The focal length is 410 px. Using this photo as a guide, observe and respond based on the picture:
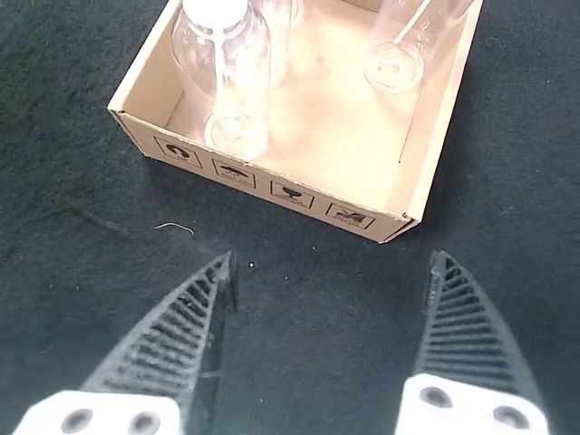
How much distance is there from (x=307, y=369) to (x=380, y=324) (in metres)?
0.046

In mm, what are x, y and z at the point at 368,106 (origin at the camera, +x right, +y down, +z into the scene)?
(53, -69, 265)

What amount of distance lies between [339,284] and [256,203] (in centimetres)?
6.7

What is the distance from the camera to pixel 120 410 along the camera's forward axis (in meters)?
0.074

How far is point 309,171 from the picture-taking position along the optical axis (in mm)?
249

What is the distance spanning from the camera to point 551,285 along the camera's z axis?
0.235 m

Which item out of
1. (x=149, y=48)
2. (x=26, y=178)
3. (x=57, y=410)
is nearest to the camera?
(x=57, y=410)

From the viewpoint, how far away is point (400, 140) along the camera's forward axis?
25.9 centimetres

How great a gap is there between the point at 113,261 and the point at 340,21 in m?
0.213

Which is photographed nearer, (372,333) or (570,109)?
(372,333)

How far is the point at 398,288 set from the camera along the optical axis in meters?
0.231

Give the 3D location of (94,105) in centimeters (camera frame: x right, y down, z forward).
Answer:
(-12.0, -6.7, 25.9)

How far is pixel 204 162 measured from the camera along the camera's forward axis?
8.73 inches

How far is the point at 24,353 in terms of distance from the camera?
21.6cm

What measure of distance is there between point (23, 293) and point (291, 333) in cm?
14.8

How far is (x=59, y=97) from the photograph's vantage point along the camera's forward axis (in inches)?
10.25

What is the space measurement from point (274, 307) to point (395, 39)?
7.46 inches

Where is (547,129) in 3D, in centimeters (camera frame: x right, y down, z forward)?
(16.8, -5.4, 26.5)

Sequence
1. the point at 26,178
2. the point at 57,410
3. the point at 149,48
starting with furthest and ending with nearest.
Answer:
1. the point at 26,178
2. the point at 149,48
3. the point at 57,410

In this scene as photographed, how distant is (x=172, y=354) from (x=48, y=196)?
193 mm

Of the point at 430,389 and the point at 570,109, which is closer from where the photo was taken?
the point at 430,389

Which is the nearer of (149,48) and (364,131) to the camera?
(149,48)

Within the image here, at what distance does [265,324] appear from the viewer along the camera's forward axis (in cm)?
22.3
